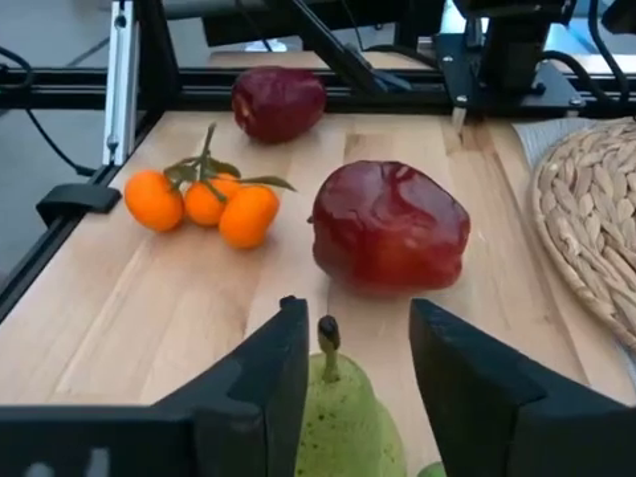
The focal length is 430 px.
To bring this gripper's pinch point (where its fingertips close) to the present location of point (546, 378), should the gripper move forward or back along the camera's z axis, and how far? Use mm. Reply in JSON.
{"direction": "back", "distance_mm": 44}

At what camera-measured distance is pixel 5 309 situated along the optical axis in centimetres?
26.9

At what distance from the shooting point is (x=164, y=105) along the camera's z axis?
46.2cm

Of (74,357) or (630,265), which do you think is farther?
(630,265)

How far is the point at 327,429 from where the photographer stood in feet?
0.38

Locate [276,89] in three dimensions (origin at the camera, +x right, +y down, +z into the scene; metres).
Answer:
(-0.036, -0.129, 0.372)

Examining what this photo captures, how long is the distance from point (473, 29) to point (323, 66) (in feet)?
0.60

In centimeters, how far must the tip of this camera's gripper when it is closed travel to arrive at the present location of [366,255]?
11.1

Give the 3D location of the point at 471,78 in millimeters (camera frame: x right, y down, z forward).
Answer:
(158, -165, 441)

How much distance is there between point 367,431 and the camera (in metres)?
0.12

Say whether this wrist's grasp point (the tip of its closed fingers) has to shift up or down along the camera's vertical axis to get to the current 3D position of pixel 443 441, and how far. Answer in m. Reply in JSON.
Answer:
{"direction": "down", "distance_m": 0.022}

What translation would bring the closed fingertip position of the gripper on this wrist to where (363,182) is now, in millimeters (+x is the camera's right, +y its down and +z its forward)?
(12, -49, 122)

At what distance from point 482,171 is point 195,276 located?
24.6 centimetres

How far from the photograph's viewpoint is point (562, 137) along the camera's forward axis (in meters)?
0.38

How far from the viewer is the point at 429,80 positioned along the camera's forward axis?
1.509 feet

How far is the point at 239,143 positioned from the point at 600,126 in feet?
1.10

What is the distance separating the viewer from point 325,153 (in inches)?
15.39

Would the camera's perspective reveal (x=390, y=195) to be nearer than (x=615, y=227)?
Yes

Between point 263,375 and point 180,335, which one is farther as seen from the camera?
point 180,335

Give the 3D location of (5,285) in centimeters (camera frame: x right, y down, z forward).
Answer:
(-20.6, 3.1, 28.5)

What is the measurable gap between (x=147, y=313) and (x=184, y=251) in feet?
0.18

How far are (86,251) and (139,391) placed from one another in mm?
130

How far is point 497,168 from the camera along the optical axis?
0.36 metres

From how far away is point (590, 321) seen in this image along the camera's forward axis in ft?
0.80

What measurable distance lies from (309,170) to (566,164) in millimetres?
210

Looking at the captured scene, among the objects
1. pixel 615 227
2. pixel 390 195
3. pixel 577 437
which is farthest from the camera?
pixel 615 227

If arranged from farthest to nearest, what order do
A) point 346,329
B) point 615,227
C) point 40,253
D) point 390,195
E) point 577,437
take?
point 40,253, point 615,227, point 346,329, point 390,195, point 577,437
